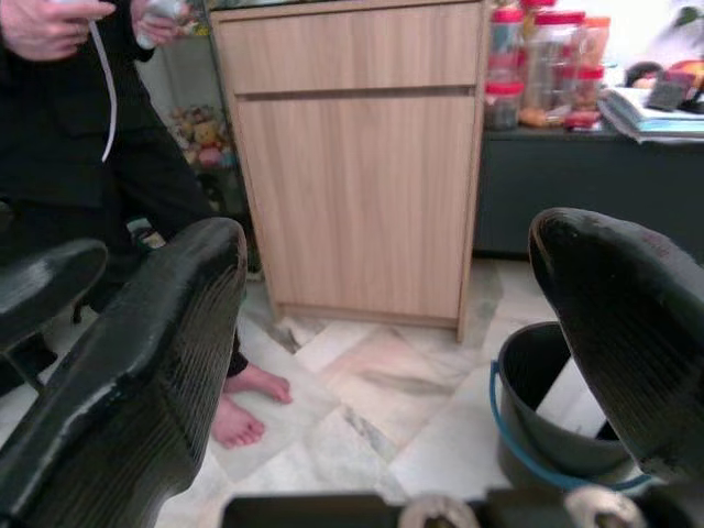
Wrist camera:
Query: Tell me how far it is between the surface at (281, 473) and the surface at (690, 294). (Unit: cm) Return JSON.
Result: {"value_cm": 102.9}
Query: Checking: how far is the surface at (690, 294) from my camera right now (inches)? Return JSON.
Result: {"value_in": 2.4}
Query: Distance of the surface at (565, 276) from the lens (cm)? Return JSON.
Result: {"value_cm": 8.6}
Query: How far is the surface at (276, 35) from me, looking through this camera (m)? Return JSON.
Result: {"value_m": 0.953}
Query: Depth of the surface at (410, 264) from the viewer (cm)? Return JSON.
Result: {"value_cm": 117.4}
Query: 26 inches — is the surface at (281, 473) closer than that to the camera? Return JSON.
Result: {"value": false}
